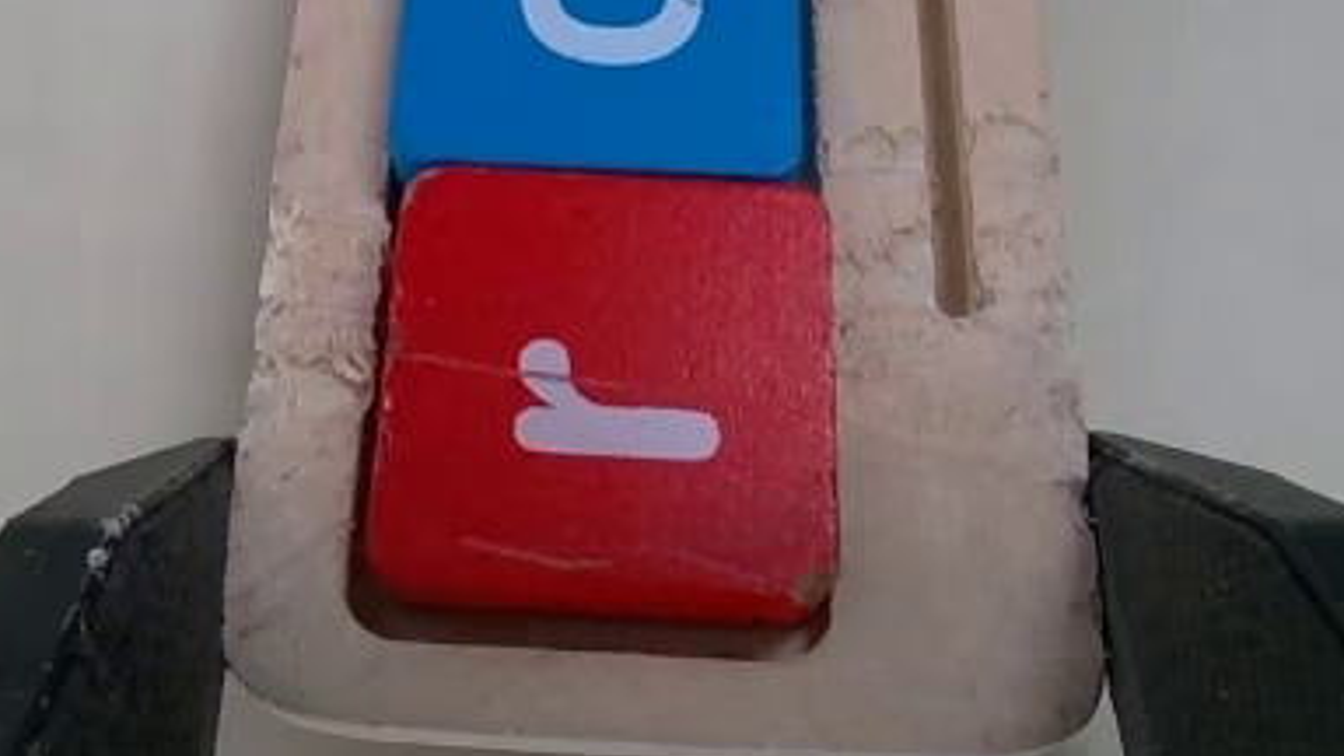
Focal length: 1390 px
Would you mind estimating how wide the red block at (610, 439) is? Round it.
It's about 0.03 meters across.

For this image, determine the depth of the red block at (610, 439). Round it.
Estimated at 0.09 meters.

